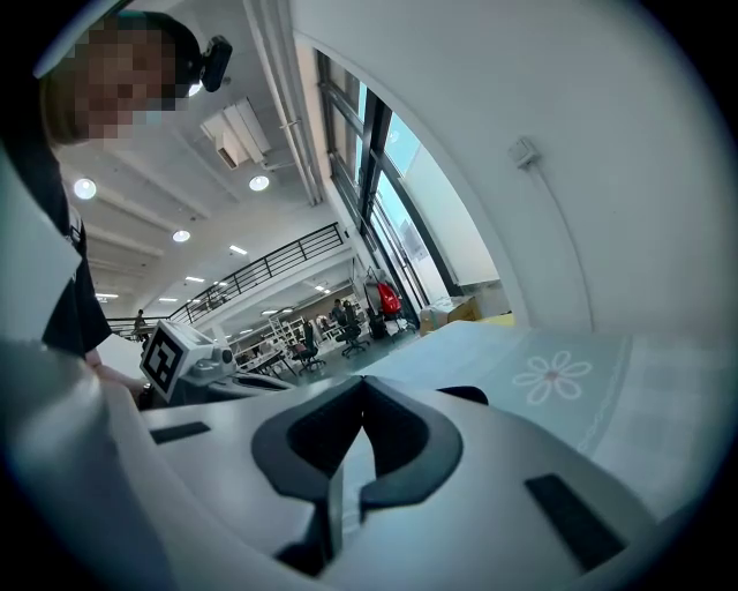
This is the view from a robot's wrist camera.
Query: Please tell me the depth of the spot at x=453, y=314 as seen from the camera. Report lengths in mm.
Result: 1168
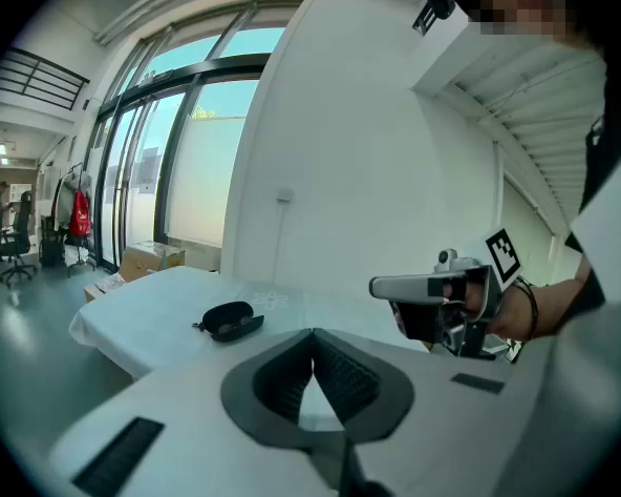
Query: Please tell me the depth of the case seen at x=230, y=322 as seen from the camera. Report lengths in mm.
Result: 423
